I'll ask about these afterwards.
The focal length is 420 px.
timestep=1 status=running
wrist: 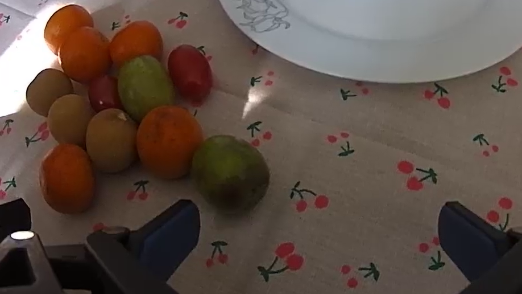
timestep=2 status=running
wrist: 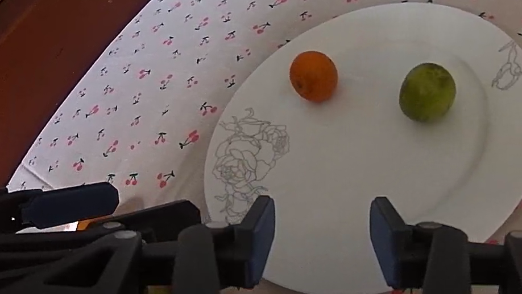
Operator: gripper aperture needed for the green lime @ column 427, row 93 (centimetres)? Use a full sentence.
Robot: The true width of the green lime @ column 427, row 93 is 3.1 cm.
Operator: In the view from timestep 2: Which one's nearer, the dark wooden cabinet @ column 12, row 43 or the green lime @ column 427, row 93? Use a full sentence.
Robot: Checking the dark wooden cabinet @ column 12, row 43 against the green lime @ column 427, row 93, the one with less depth is the green lime.
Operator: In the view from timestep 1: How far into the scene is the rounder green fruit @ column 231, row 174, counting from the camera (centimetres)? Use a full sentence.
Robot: Looking through the camera, the rounder green fruit @ column 231, row 174 is about 15.6 cm away.
